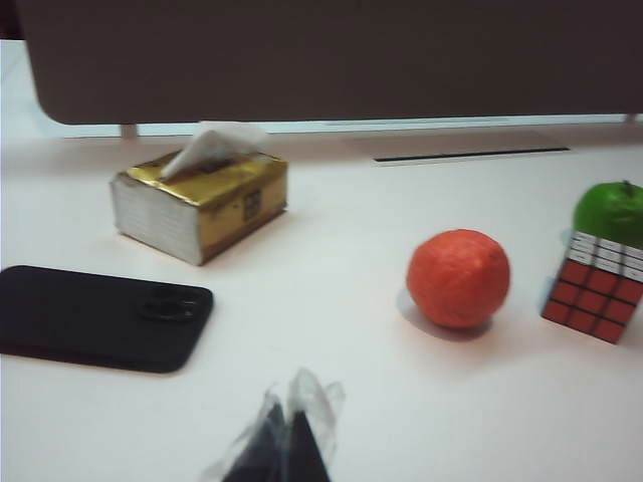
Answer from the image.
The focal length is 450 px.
- the red fruit offset from gripper (L/R): right: 9.5 centimetres
- fingers to the red fruit forward along the approach axis: 19.5 centimetres
